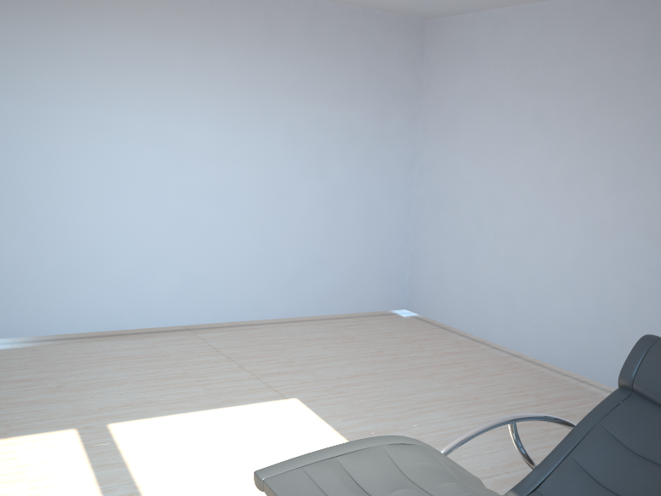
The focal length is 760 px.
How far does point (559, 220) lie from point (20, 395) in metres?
4.08

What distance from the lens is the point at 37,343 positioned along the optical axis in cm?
596

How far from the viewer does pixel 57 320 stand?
606cm

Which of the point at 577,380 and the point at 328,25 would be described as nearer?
the point at 577,380

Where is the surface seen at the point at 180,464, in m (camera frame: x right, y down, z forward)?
(-0.77, 1.11, 3.93)

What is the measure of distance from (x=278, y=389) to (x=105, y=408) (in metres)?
1.14

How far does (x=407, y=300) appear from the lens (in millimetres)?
7726

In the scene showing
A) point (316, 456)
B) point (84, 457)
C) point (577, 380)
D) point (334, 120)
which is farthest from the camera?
point (334, 120)

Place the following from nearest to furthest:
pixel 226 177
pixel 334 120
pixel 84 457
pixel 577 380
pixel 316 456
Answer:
pixel 316 456
pixel 84 457
pixel 577 380
pixel 226 177
pixel 334 120

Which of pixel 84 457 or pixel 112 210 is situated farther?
pixel 112 210

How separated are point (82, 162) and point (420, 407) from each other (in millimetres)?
3207

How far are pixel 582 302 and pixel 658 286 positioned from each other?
2.30 ft

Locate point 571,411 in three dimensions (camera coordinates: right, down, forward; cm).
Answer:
(164, 111, 505)

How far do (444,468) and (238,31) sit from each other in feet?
15.9

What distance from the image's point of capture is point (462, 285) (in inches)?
275

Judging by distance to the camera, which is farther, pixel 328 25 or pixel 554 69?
pixel 328 25

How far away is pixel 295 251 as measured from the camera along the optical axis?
7.02 m

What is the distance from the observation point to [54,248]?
5963 mm

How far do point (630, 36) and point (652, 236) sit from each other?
1.45 meters

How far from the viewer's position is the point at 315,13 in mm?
6762

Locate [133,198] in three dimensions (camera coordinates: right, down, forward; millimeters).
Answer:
(-1590, -395, 6209)

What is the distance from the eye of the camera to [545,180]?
605 centimetres

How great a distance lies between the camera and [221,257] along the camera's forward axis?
6666 mm
